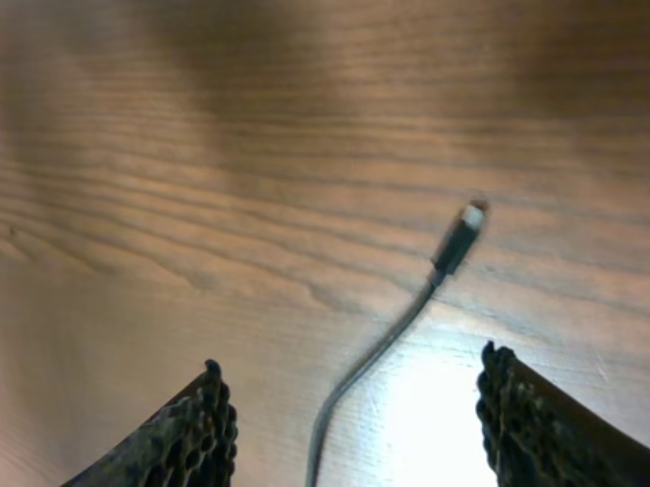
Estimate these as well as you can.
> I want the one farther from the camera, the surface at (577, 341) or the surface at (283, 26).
The surface at (283, 26), it's more distant.
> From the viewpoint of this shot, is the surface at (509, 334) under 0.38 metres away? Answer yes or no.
yes
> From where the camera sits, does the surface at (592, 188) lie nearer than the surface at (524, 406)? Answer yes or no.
no
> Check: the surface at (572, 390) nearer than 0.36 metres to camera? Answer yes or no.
yes
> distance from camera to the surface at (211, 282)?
Its depth is about 0.251 metres.
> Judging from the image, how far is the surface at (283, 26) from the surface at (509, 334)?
Around 0.174 metres, point to point.
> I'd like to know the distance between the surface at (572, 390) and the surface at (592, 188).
I'd say 0.080 metres.
